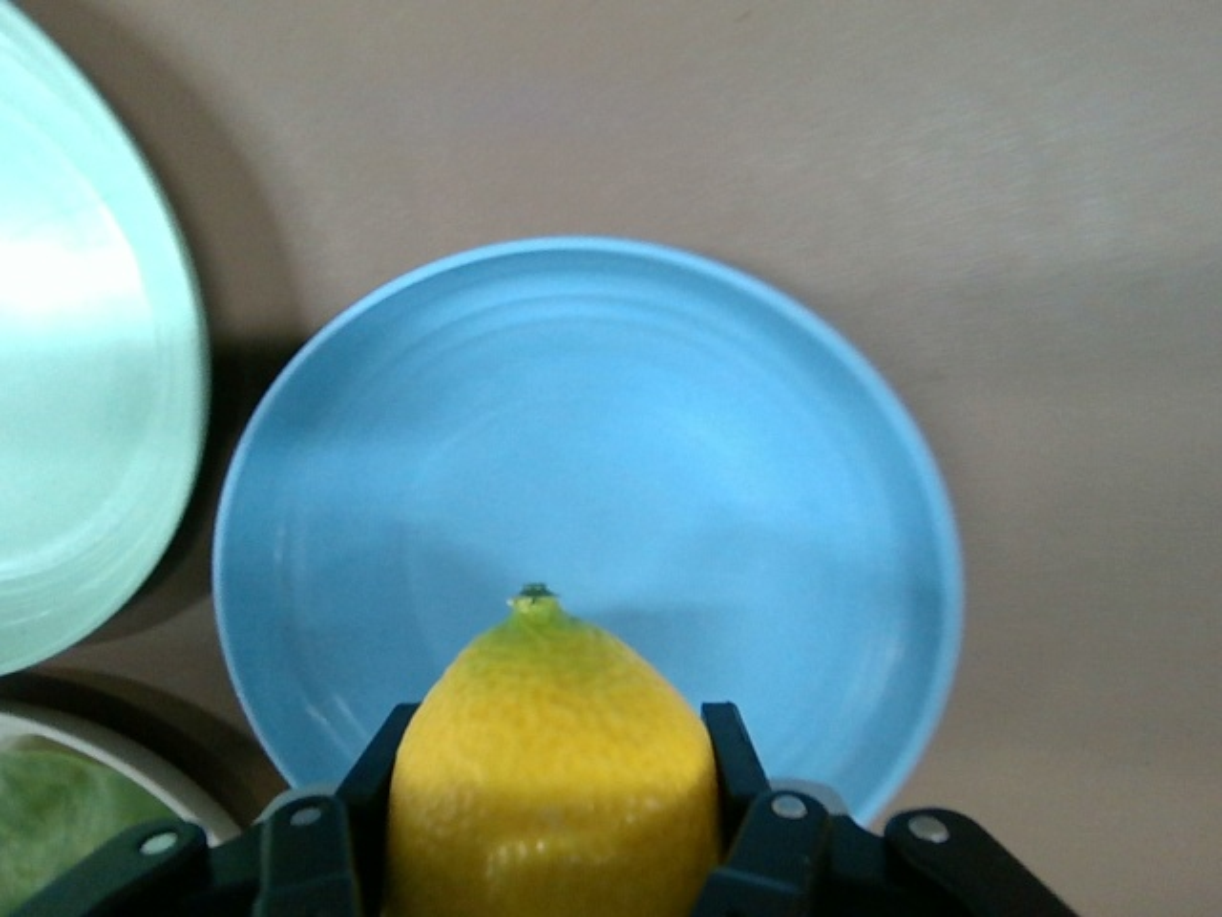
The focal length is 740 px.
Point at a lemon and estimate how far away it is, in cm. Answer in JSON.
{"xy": [554, 782], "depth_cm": 10.9}
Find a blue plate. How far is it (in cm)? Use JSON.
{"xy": [613, 421], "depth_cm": 20.5}
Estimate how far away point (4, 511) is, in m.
0.238
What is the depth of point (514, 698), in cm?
12.1
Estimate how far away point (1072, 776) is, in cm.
22.8
